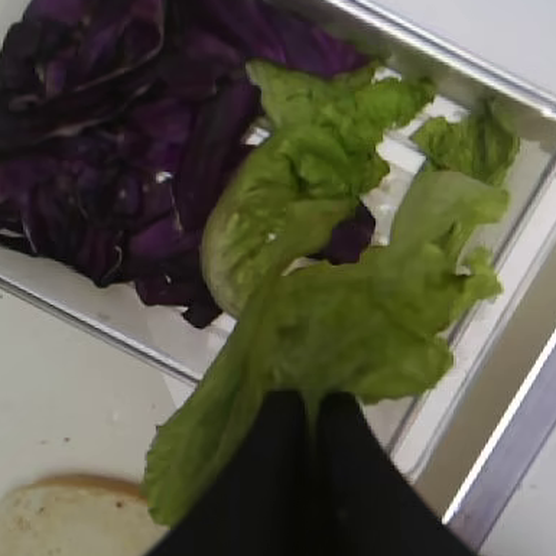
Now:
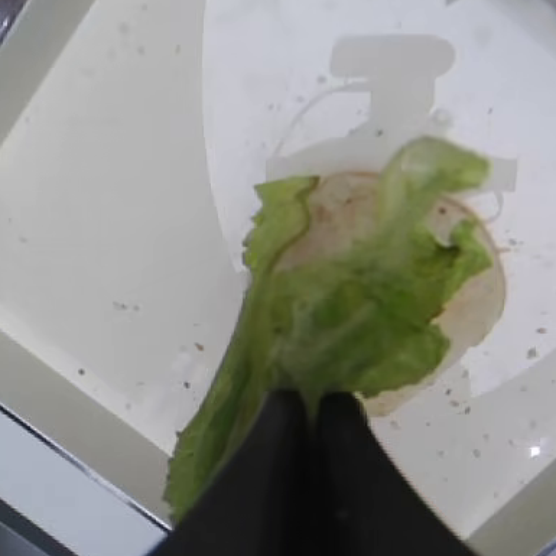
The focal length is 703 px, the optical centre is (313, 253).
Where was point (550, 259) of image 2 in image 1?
hidden
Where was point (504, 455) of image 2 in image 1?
out of view
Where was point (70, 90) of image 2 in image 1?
out of view
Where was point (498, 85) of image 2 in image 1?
[153, 388]
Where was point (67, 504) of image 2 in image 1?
out of view
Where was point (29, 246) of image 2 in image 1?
out of view
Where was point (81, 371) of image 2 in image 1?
out of view
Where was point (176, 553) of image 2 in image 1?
on the gripper
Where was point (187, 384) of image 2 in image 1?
out of view
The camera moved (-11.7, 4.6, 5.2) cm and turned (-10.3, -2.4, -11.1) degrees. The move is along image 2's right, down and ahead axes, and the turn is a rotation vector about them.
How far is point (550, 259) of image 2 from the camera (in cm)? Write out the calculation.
In image 1: hidden, so can't triangulate
Depth ≈ 24.7 cm
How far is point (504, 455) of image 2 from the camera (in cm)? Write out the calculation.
In image 1: out of view, so can't triangulate
Depth ≈ 27.0 cm
